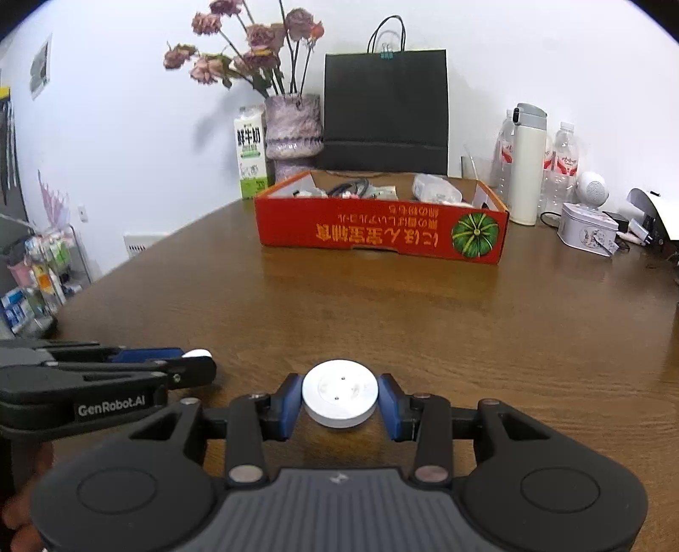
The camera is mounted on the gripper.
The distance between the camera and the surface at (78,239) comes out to 1259 mm.
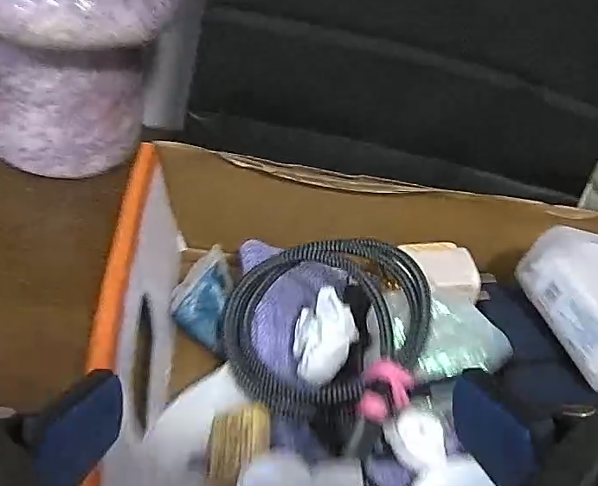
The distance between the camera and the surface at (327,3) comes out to 329 mm.
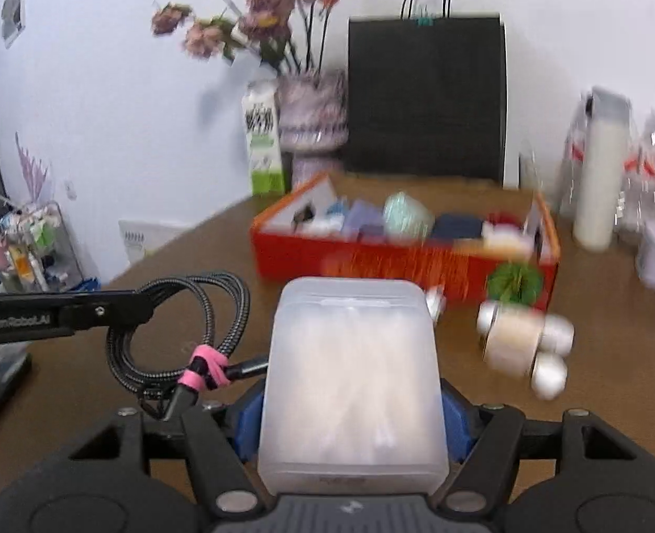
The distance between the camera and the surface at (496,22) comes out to 426 mm.
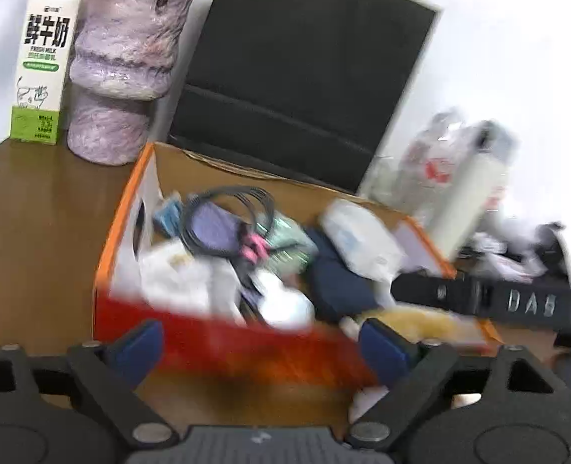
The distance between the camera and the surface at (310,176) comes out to 463 mm.
